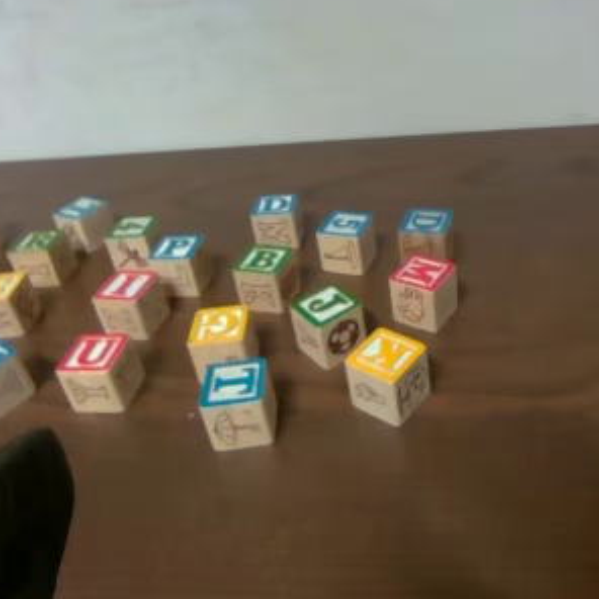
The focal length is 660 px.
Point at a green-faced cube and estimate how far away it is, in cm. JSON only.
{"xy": [328, 314], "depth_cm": 35.3}
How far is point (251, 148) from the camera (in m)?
0.639
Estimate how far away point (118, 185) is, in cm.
59.6
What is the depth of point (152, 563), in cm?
27.1
